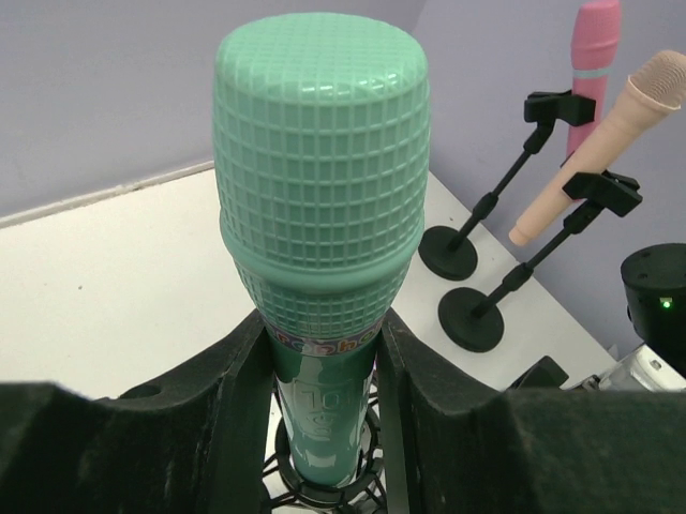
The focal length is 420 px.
1. In this picture, how far from the camera is pixel (250, 247)? Measure in mm. Reply in plain English.
The depth is 80 mm.
2. Which object lies further away from the lens, pixel (85, 380) or pixel (432, 261)? Reply in plain English.
Pixel (432, 261), by depth.
3. How far does the camera sit from pixel (466, 483)? Measure in mm. Reply in plain English.
Around 49 mm.
4. Please report the distance between the lens and pixel (557, 259). Measure in mm. Reply in plain English.
Close to 765 mm.
5. In terms of depth, which comes first from the camera: pixel (608, 44) or pixel (81, 155)? Reply in plain English.
Pixel (608, 44) is closer to the camera.
6. If you measured straight from pixel (557, 259) to pixel (432, 261) with a ruler, what would you get? Measure in mm. Reply in plain English.
About 253 mm apart.
